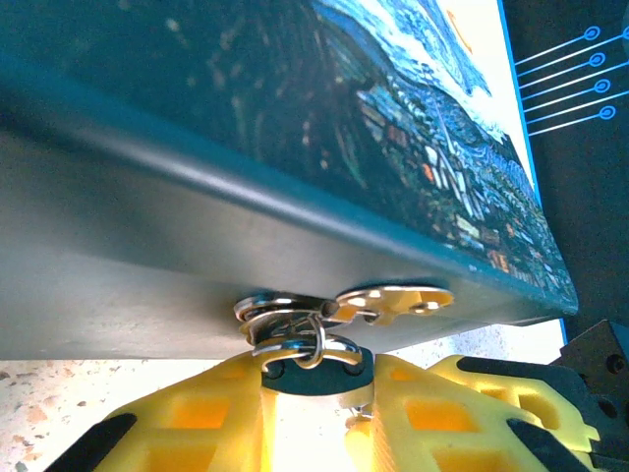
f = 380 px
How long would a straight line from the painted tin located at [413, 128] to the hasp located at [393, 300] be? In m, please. It comes to 0.031 m.
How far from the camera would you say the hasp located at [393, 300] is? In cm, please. I'd estimate 6.6 cm.
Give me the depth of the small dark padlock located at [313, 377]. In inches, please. Roughly 3.1 in from the viewpoint.
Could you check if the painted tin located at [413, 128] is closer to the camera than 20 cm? yes
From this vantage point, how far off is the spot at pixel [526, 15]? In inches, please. About 22.4 in from the camera.
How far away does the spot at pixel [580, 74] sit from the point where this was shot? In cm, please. About 53.1 cm from the camera.
